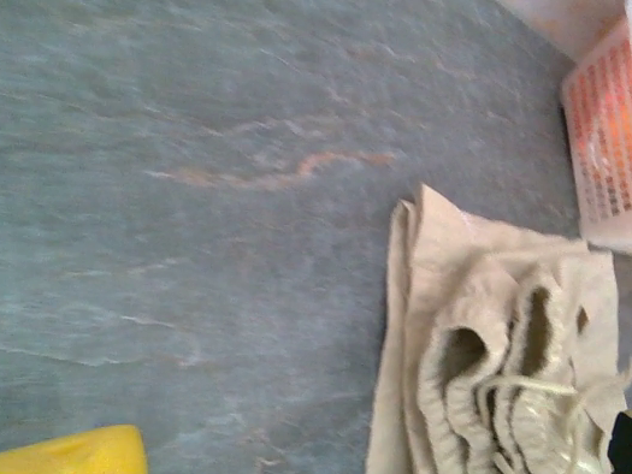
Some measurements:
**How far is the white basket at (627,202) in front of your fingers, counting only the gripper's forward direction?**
13.7 in

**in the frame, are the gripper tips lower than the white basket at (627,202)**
yes

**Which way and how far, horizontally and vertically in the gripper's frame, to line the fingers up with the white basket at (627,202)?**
right by 9.2 in, then down by 2.7 in

